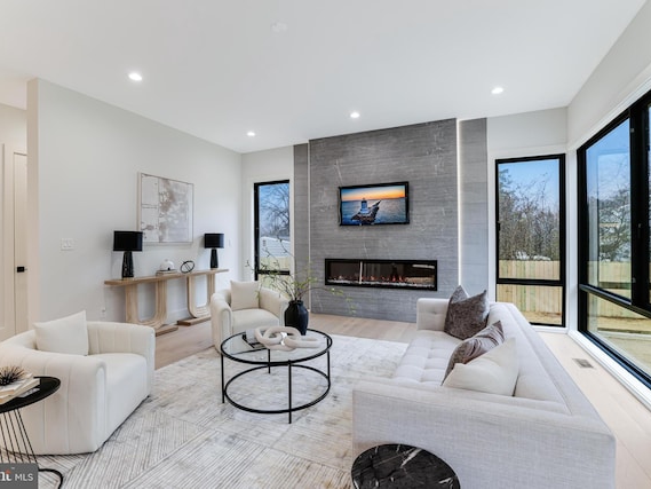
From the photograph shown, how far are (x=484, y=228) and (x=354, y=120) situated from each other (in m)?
2.45

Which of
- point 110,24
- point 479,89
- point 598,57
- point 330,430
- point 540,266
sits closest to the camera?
point 330,430

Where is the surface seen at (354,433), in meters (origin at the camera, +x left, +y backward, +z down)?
(-0.12, -1.40, 0.81)

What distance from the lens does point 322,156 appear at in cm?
562

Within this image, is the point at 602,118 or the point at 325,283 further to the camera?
the point at 325,283

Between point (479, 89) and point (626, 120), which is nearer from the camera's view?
point (626, 120)

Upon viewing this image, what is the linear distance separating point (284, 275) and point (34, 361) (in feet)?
14.7

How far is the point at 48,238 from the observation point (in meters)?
3.54

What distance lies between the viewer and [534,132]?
4.51 meters

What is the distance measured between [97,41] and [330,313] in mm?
4493

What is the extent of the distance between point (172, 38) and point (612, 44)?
12.8ft

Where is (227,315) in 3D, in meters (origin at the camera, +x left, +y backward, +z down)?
(1.03, -3.45, 0.75)

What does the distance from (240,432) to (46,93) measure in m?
4.01

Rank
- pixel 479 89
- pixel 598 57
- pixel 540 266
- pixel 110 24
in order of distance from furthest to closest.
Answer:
pixel 540 266, pixel 479 89, pixel 598 57, pixel 110 24

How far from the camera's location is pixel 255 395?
2.66m

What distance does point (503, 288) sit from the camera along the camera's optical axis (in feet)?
15.7

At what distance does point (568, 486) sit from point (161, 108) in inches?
201

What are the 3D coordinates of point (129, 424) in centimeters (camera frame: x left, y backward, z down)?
(133, -223, 122)

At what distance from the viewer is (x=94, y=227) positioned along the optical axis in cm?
403

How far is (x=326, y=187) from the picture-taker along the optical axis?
5601 millimetres

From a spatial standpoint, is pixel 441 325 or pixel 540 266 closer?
pixel 441 325

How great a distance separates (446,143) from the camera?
4776mm

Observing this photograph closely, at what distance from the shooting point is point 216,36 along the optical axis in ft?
9.15
